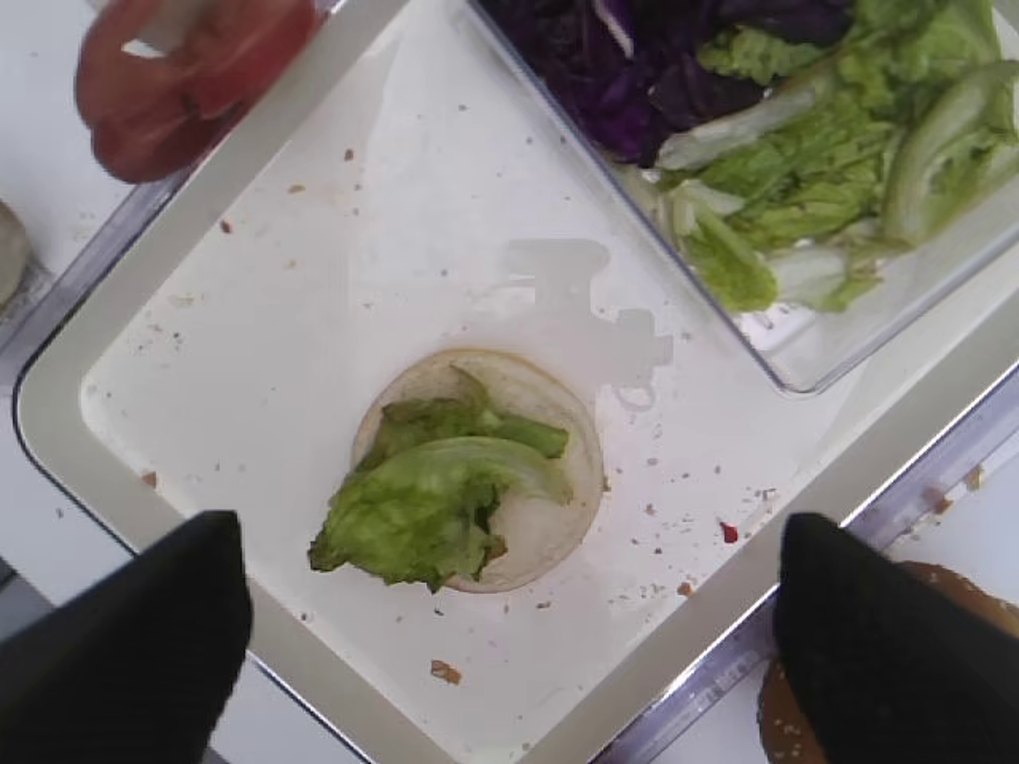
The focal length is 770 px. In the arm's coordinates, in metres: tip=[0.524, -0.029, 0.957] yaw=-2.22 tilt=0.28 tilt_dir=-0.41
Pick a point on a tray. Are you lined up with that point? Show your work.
Tray: at (209, 335)
Going straight down, the gripper lands at: (540, 398)
Error right in the image ~ -0.129 m
Error up in the image ~ 0.020 m
Image right, in the arm's axes = (cos(yaw), sin(yaw)) = (cos(-2.22), sin(-2.22)) = (-0.605, -0.797)
Image up, in the arm's axes = (-sin(yaw), cos(yaw)) = (0.797, -0.605)
Move = error right * image right + error up * image up = -0.129 * (-0.605, -0.797) + 0.020 * (0.797, -0.605) = (0.094, 0.091) m
New position = tip + move = (0.524, -0.029) + (0.094, 0.091) = (0.618, 0.062) m
Distance to move = sqrt(0.094**2 + 0.091**2) = 0.131 m
Lined up (within 0.02 m)? 0.131 >= 0.02, so no
